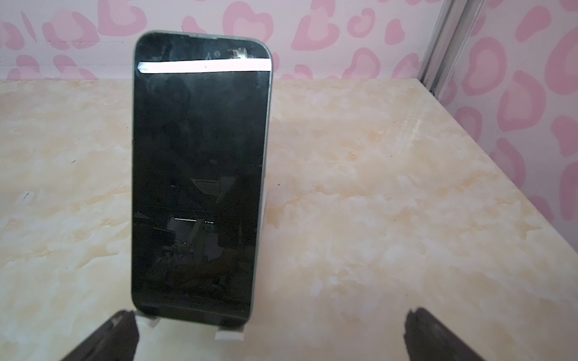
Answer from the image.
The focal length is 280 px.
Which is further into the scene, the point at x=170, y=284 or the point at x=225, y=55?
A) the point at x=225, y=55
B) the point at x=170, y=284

B) the point at x=170, y=284

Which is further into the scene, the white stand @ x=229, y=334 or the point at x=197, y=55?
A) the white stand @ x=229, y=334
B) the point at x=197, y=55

A) the white stand @ x=229, y=334

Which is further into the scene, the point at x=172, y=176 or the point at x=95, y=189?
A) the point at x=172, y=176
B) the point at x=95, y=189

B) the point at x=95, y=189

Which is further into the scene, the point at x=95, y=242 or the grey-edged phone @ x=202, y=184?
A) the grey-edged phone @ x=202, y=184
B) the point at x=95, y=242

B) the point at x=95, y=242

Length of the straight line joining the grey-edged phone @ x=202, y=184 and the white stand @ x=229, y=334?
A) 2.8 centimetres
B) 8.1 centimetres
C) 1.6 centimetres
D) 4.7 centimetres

B) 8.1 centimetres

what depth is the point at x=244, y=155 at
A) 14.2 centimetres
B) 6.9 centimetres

A) 14.2 centimetres

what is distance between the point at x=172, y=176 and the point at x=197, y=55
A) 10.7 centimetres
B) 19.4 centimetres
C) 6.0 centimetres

C) 6.0 centimetres

